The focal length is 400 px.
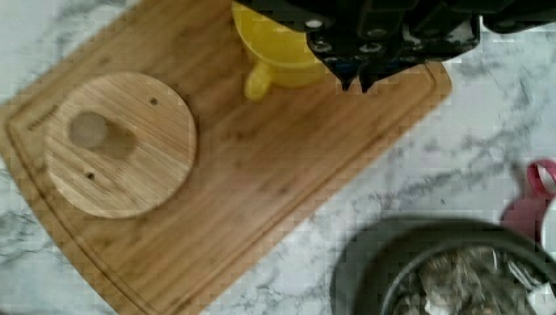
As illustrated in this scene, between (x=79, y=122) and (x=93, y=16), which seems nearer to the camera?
(x=79, y=122)

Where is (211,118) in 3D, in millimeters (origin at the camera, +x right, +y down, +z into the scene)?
(-74, -36, 413)

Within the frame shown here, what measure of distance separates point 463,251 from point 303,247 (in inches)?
6.80

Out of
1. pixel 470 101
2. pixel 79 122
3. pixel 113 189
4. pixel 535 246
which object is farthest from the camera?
pixel 470 101

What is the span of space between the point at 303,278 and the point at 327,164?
117 mm

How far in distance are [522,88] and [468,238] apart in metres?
0.246

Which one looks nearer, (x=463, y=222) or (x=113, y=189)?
(x=463, y=222)

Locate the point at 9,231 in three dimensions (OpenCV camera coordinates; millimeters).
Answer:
(-278, 79, 410)

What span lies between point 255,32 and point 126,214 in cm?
21.9

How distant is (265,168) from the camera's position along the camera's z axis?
0.406m

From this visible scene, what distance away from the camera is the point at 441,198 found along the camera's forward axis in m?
0.420

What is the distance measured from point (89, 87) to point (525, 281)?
403mm

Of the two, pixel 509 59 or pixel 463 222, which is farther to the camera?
pixel 509 59

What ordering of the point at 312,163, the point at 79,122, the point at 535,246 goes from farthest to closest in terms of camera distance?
the point at 312,163, the point at 79,122, the point at 535,246

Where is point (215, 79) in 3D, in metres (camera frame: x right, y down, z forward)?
(-0.071, -0.077, 0.421)

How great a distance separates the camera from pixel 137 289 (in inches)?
15.29

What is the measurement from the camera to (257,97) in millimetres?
371

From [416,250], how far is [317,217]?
152mm

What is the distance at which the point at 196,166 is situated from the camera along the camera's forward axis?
0.404m

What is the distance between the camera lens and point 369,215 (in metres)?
0.418

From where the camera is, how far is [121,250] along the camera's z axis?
1.291ft

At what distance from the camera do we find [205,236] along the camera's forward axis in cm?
39.5

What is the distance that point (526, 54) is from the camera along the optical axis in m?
0.448
